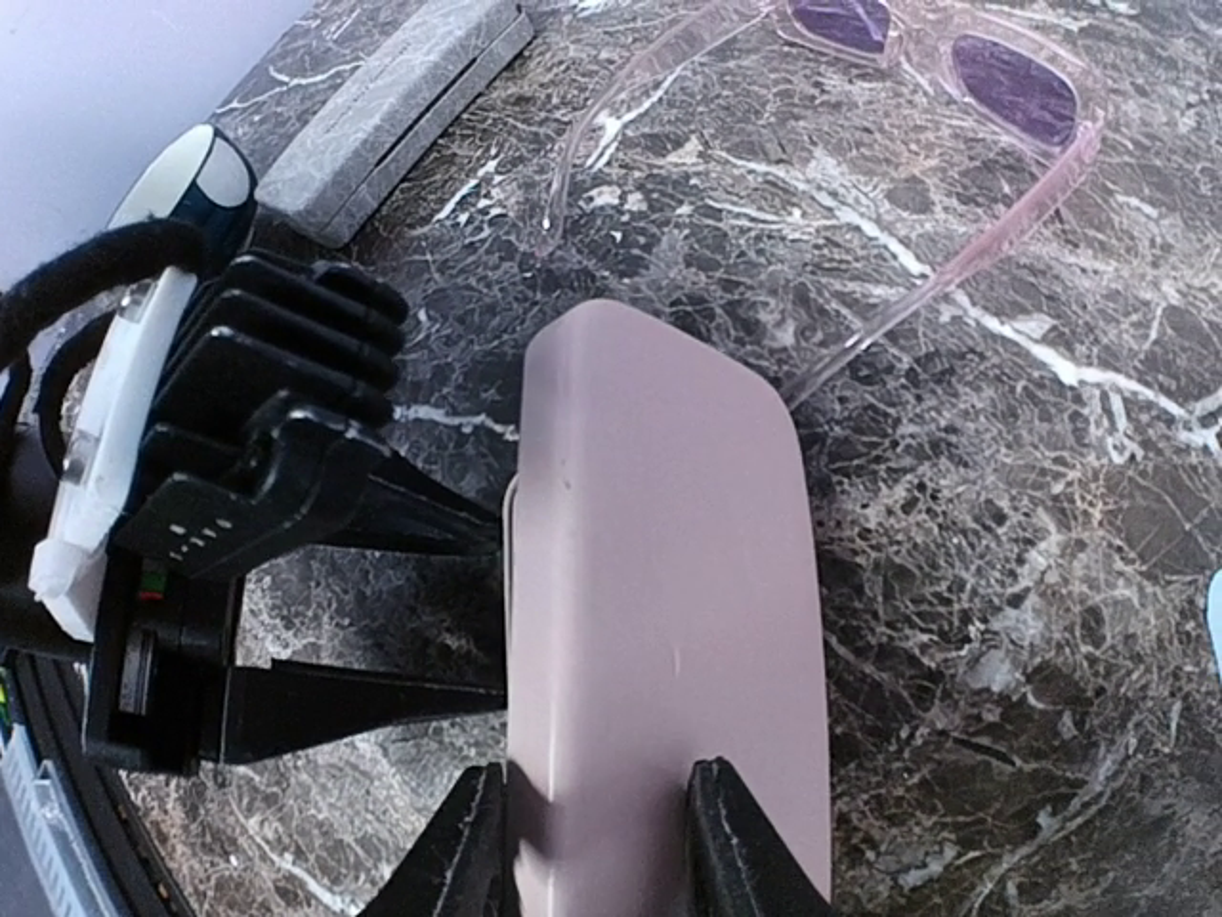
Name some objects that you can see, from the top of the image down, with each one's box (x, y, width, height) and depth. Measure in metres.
pink sunglasses: [542, 0, 564, 407]; 0.176 m
gray rectangular block: [258, 0, 275, 246]; 0.261 m

